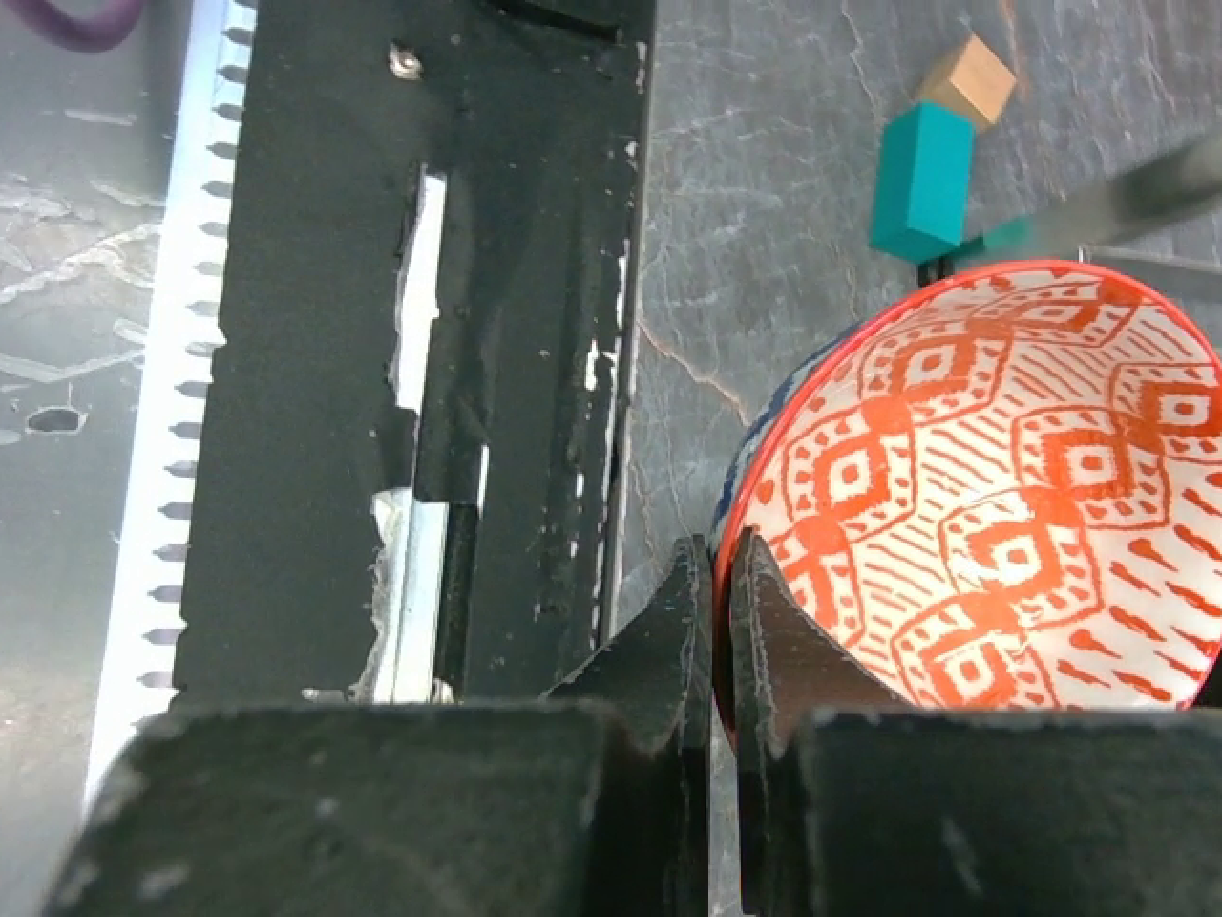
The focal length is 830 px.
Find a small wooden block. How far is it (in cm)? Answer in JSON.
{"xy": [967, 85], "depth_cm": 30.8}
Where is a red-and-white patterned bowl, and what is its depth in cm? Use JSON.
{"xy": [990, 486], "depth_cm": 17.4}
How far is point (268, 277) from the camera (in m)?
0.22
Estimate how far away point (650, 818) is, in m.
0.05
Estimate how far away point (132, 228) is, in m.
0.21
